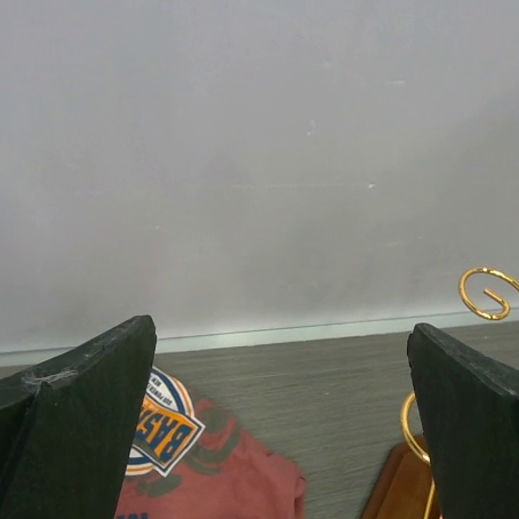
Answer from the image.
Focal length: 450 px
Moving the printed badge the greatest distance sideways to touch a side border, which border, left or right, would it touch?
right
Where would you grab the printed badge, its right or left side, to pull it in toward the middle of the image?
right
